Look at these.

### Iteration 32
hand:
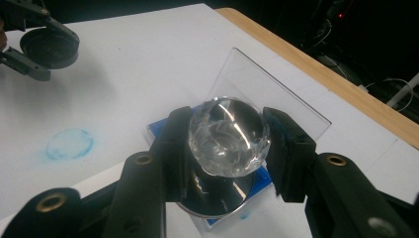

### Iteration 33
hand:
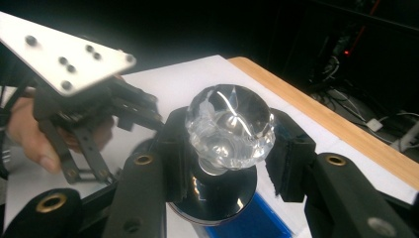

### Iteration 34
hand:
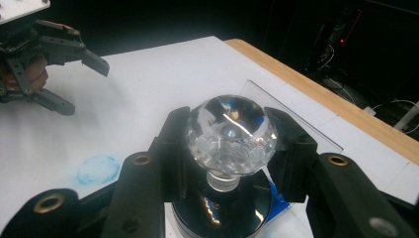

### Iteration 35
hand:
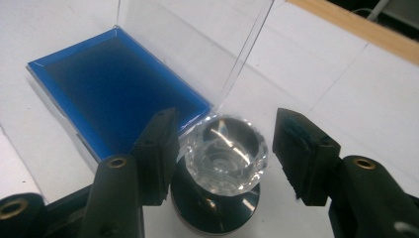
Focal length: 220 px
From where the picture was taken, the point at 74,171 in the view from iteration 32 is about 22.6 cm away.
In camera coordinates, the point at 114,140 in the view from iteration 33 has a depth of 35.2 cm.
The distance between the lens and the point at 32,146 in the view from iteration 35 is 15.1 cm.
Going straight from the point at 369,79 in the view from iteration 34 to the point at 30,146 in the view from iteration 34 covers 203.0 cm.
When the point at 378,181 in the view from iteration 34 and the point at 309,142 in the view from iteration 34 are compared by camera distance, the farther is the point at 378,181 in the view from iteration 34.
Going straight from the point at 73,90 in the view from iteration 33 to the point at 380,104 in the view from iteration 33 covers 200.3 cm.
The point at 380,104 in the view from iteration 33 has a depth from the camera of 159.8 cm.
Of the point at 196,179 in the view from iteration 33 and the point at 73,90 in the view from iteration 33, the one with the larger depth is the point at 73,90 in the view from iteration 33.
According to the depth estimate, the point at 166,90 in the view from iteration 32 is 32.7 cm from the camera.
